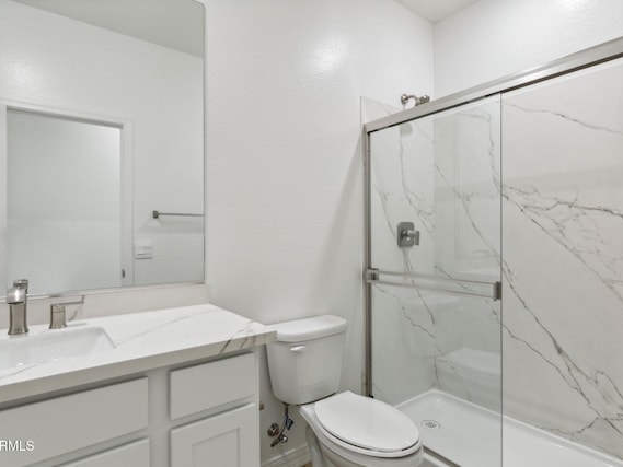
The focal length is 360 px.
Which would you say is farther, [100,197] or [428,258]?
[428,258]

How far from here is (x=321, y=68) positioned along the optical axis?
1.86m

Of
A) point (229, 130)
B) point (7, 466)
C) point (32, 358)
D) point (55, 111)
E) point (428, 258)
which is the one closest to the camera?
point (7, 466)

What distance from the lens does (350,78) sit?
1997 millimetres

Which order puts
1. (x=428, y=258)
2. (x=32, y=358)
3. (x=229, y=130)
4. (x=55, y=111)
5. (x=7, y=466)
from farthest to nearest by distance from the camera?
(x=428, y=258)
(x=229, y=130)
(x=55, y=111)
(x=32, y=358)
(x=7, y=466)

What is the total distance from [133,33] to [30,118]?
1.62ft

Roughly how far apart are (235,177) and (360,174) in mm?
787

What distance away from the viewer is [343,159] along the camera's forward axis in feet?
6.42

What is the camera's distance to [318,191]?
6.05 feet

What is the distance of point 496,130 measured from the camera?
4.90 ft

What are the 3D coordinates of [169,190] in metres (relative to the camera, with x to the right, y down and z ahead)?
(-0.57, -0.17, 1.42)

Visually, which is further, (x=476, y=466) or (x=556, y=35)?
(x=556, y=35)

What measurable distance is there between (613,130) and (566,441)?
152 cm

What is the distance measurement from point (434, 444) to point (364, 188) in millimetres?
1340

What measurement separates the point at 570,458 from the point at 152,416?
6.32ft

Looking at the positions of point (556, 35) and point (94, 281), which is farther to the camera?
point (556, 35)

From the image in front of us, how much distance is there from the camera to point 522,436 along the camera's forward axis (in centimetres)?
187

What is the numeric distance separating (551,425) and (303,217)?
165 centimetres

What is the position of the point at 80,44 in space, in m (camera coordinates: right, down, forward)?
(-0.80, -0.66, 1.22)

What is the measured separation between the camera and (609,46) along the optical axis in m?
1.18

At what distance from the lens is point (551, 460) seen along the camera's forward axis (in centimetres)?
172

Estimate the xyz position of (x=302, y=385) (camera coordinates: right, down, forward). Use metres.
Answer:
(-0.04, 0.65, 1.52)

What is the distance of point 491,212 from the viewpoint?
154 cm
